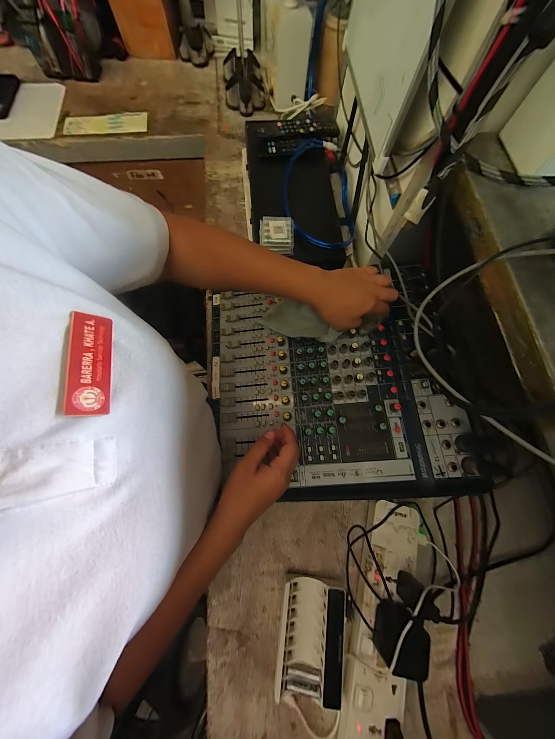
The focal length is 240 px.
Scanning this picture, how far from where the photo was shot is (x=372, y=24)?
1.763 ft

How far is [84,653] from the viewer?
0.411 feet

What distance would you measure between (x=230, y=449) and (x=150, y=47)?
1.125 m

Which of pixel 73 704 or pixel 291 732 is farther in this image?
pixel 291 732

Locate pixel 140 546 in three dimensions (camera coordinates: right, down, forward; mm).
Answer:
(-85, 110, 146)

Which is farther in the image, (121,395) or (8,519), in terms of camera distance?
(121,395)

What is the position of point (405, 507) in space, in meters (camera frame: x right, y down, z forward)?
(0.191, 0.207, 0.351)

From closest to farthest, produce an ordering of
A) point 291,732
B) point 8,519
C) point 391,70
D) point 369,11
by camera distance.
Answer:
1. point 8,519
2. point 291,732
3. point 369,11
4. point 391,70

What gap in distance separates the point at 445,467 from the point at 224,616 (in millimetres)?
368

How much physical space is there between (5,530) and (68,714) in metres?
0.111

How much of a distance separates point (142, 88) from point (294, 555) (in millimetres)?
1196

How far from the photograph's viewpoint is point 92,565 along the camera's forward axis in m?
0.129

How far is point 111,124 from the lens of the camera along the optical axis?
2.027 feet

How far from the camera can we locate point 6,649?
104mm

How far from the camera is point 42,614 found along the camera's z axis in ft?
0.371

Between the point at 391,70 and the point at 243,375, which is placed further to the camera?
the point at 391,70

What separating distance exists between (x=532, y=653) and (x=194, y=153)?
1.203 meters

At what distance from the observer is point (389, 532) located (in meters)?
0.341

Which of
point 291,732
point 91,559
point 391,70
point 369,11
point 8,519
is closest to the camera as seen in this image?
point 8,519

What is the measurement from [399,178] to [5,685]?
56.4 centimetres

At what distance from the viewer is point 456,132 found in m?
0.246

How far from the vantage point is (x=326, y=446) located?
34.0 cm

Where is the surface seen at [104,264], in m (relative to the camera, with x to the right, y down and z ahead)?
(-0.150, -0.091, 0.204)
